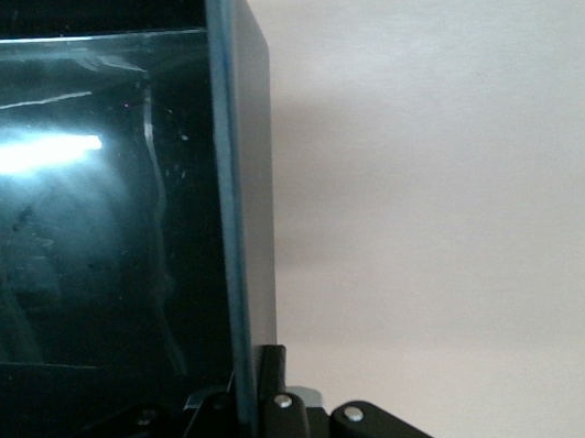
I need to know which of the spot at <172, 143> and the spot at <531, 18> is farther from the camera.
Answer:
The spot at <531, 18>
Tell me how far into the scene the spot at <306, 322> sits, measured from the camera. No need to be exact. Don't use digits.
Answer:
Three hundred fifty-seven millimetres
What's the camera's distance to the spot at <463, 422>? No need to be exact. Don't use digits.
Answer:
Three hundred seventy-three millimetres
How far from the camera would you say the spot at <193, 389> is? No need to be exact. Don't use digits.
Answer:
Two hundred thirteen millimetres
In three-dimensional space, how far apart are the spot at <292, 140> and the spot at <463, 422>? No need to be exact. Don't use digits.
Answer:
Two hundred eighty-five millimetres
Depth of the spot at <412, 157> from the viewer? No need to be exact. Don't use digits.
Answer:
Three hundred thirteen millimetres
